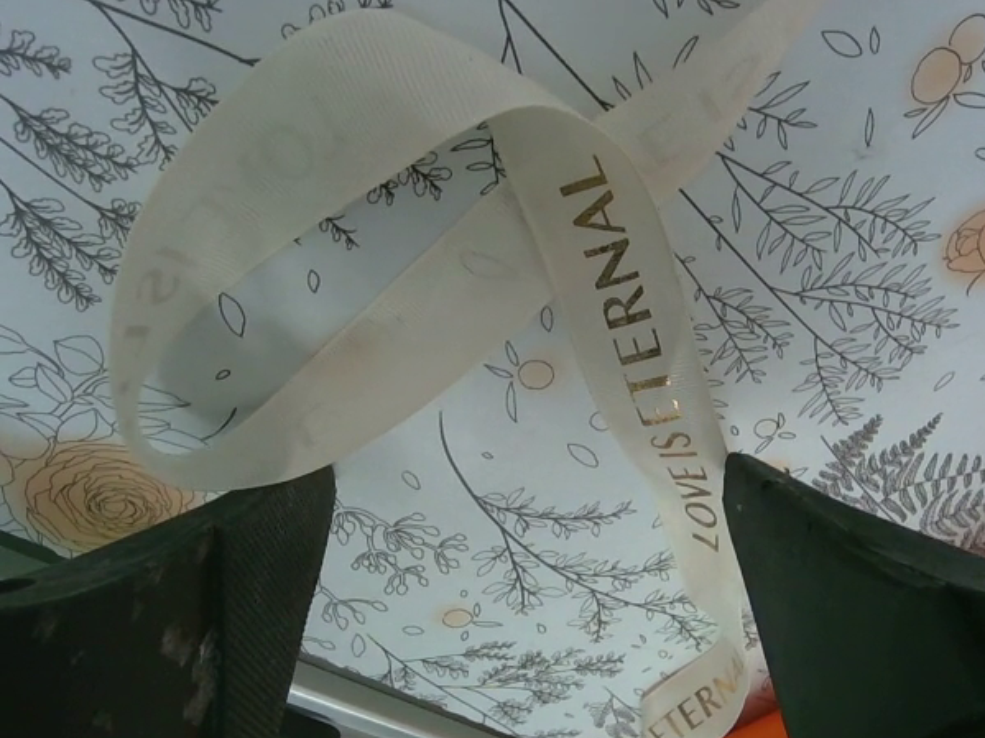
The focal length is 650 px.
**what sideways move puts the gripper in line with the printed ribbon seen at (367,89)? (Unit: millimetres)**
26 millimetres to the left, approximately.

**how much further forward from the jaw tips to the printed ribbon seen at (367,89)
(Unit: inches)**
0.7 inches from the fingertips.

